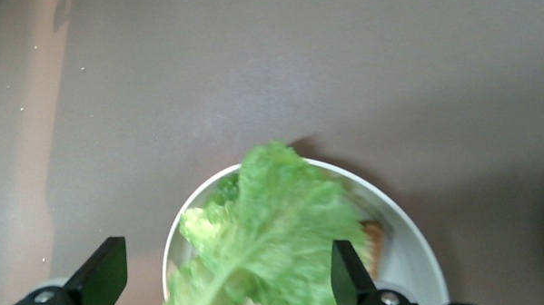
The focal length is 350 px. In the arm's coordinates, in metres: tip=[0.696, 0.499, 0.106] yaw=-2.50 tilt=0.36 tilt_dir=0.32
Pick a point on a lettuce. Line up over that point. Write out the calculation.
Lettuce: at (262, 235)
Going straight down, the gripper lands at: (270, 213)
Offset right in the picture ≈ -0.004 m
Offset up in the picture ≈ -0.014 m
Picture right, in the arm's axes = (cos(yaw), sin(yaw)) = (cos(-2.50), sin(-2.50)) = (-0.801, -0.598)
Picture up, in the arm's axes = (-sin(yaw), cos(yaw)) = (0.598, -0.801)
Move = offset right · picture right + offset up · picture up = -0.004 · (-0.801, -0.598) + (-0.014) · (0.598, -0.801) = (-0.005, 0.014) m
Goal = tip + move = (0.696, 0.499) + (-0.005, 0.014) = (0.691, 0.513) m
Distance to move = √((-0.005)² + 0.014²) = 0.015 m
Already lined up (within 0.02 m)? 0.015 < 0.02, so yes
